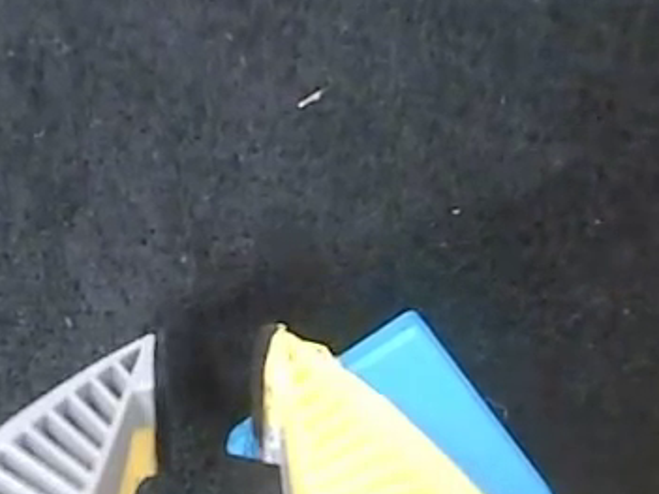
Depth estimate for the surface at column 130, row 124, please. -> 12.3 centimetres
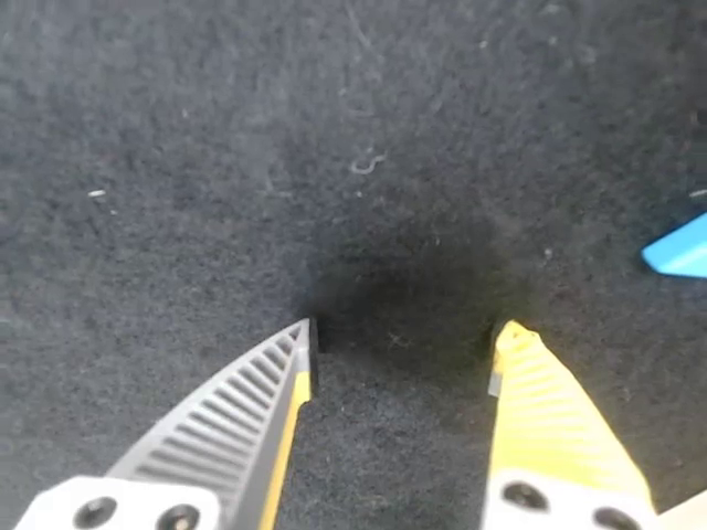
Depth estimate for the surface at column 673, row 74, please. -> 8.0 centimetres
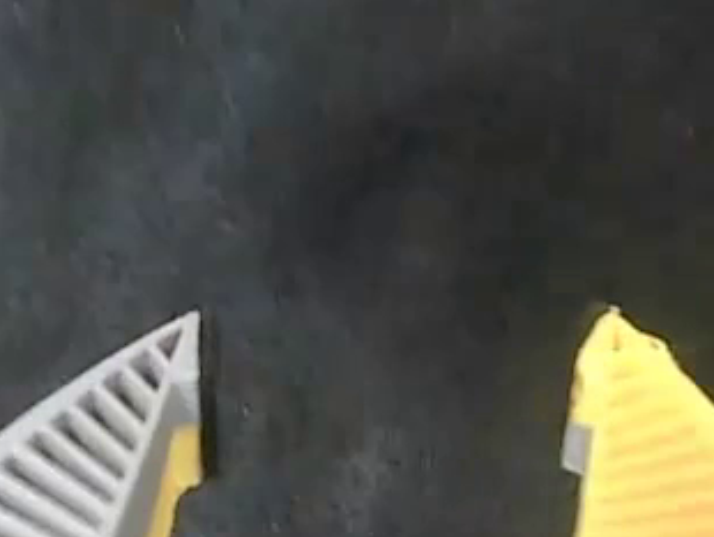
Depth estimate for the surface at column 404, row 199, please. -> 14.3 centimetres
